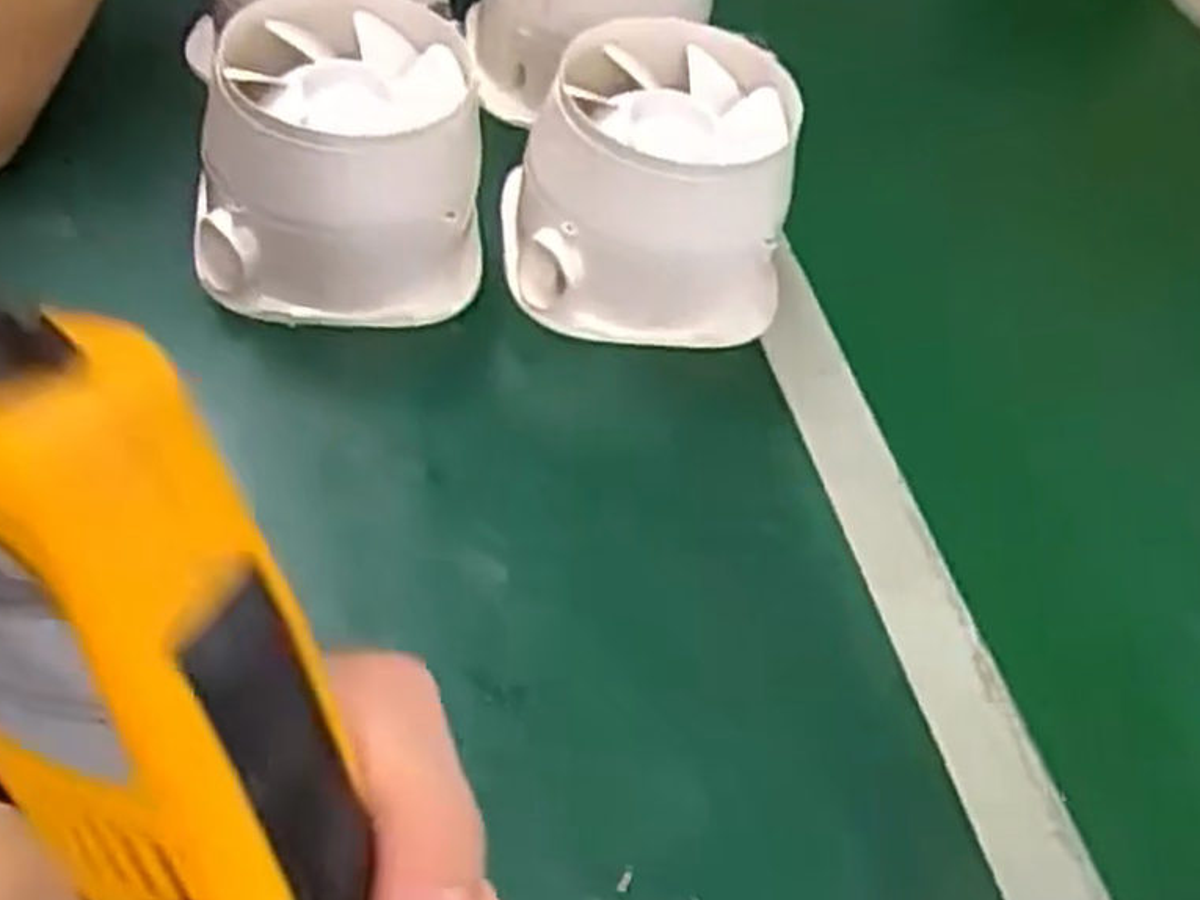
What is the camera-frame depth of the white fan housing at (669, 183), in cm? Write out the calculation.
Edges: (654, 18), (656, 347)
Actual size parallel to the image plane ≈ 16.0 cm
Apparent size = √((656 - 654)² + (347 - 18)²) = 329 px
Focal length ≈ 1240 px
Distance = focal length · actual size / apparent size = 1240 · 16.0 / 329 = 60.3 cm
